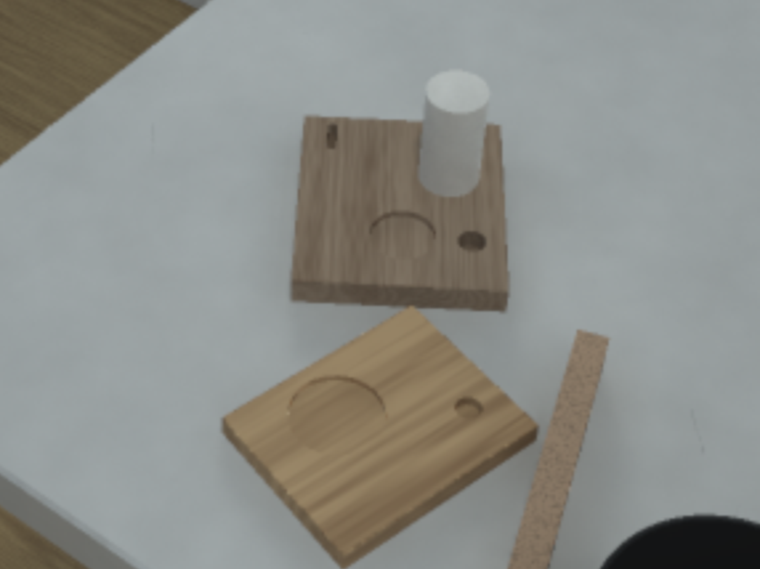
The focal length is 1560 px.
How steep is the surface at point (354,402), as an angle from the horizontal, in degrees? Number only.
1
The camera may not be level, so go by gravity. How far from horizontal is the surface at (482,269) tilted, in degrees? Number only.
0
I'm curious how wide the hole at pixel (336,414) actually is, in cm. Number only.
4
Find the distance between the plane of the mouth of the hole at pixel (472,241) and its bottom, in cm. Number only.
1
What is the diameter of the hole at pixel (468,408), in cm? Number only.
1
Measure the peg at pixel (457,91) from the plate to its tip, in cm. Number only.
5
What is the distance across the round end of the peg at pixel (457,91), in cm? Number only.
3
